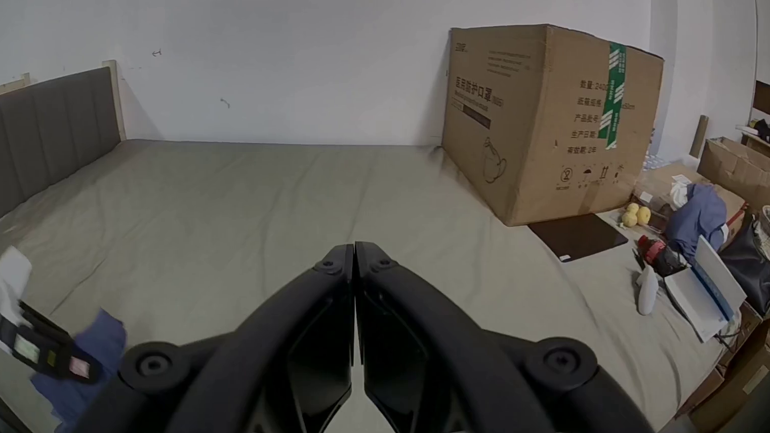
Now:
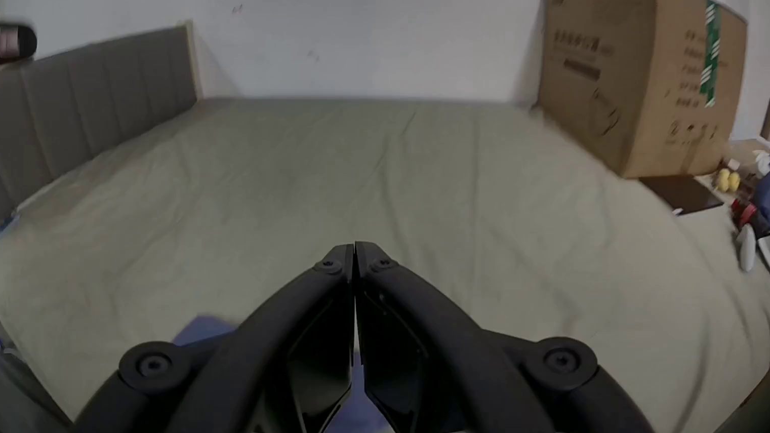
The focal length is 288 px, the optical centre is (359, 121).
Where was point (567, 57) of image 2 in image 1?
[465, 104]
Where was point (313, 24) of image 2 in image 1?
[225, 71]
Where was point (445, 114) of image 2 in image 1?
[343, 161]
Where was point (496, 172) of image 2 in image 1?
[371, 224]
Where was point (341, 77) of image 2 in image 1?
[252, 122]
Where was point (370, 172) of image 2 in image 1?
[255, 225]
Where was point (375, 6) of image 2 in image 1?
[282, 55]
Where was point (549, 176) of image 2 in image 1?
[424, 228]
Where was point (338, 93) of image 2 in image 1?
[249, 138]
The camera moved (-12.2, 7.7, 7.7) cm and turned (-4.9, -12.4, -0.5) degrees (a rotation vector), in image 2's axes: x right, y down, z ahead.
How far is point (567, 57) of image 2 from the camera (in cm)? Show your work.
Match in image 1: (465, 104)
Lens distortion: too large to triangulate
Depth: about 84.6 cm
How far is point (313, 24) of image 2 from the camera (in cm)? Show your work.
Match in image 1: (225, 71)
Lens distortion: too large to triangulate
Depth: about 108.7 cm
